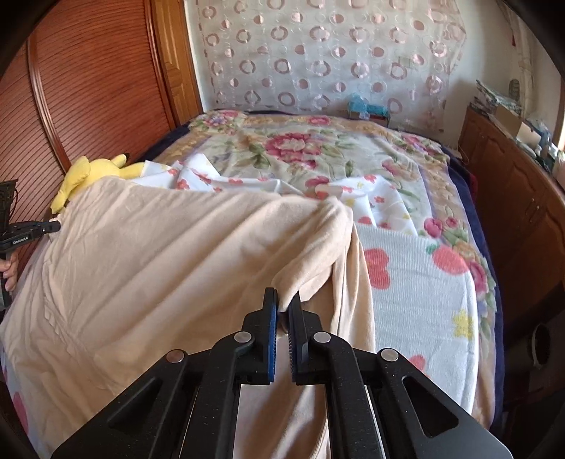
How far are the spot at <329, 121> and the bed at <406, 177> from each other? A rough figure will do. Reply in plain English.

A straight line from the spot at <329, 121> to the bed at <406, 177> would be 56 centimeters long.

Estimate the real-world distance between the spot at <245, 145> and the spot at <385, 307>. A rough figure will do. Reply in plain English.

The straight-line distance between the spot at <245, 145> and the spot at <385, 307> is 90 centimeters.

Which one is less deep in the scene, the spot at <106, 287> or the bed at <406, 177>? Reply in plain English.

Depth-wise, of the spot at <106, 287> and the bed at <406, 177>, the nearer is the spot at <106, 287>.

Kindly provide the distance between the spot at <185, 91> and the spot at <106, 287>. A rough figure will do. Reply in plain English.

Going straight from the spot at <185, 91> to the spot at <106, 287> covers 198 centimeters.

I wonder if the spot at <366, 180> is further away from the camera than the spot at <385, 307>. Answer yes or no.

yes

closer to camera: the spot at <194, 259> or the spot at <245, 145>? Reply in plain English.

Of the spot at <194, 259> and the spot at <245, 145>, the lower depth value goes to the spot at <194, 259>.

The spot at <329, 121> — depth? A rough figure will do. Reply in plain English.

From where the picture was taken, the spot at <329, 121> is about 102 centimeters away.

